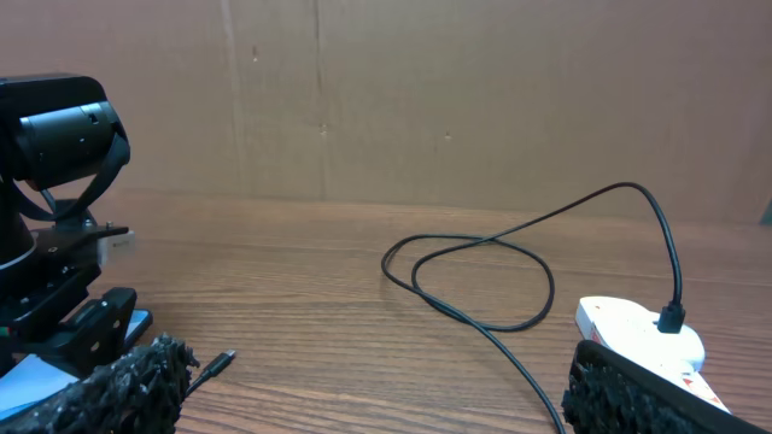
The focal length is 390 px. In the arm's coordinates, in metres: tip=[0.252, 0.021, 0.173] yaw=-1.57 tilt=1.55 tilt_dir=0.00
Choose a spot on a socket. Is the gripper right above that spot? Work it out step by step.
Socket: at (638, 332)
Going straight down, the gripper lands: below the image
Error right in the image ≈ 0.198 m
Error up in the image ≈ 0.163 m
Image right, in the arm's axes = (cos(yaw), sin(yaw)) = (cos(-1.57), sin(-1.57)) = (0.001, -1.000)
Image up, in the arm's axes = (-sin(yaw), cos(yaw)) = (1.000, 0.001)
Move = error right × image right + error up × image up = 0.198 × (0.001, -1.000) + 0.163 × (1.000, 0.001) = (0.163, -0.198) m
Target = tip + move = (0.252, 0.021) + (0.163, -0.198) = (0.415, -0.177) m
Distance to move = √(0.163² + (-0.198)²) = 0.256 m
Lined up (within 0.02 m)? 0.256 ≥ 0.02, so no
